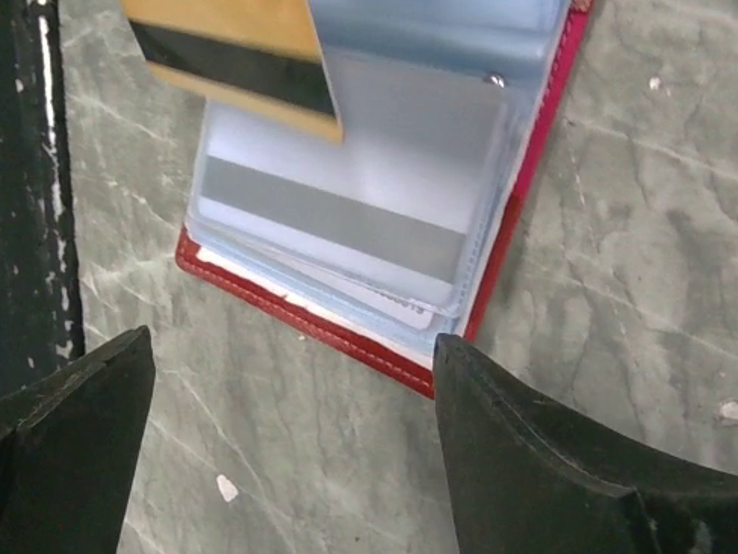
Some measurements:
the red cover @ (336,336) from gripper fingertips - 4.2 centimetres
